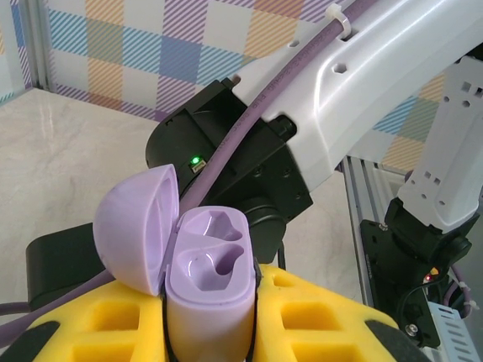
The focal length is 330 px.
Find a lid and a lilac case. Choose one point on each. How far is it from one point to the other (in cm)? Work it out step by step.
Lid: pixel (135, 217), depth ≈ 6.9 cm
Lilac case: pixel (201, 252), depth ≈ 8.0 cm
Gap in the image plane ≈ 1.7 cm
Depth gap = 8.0 − 6.9 = 1.1 cm
Straight-line distance = √(gap in the image plane² + depth gap²) = √(1.7² + 1.1²) = 2.0 cm
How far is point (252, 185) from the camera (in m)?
0.147
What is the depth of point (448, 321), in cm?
42.8
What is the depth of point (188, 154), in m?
0.162
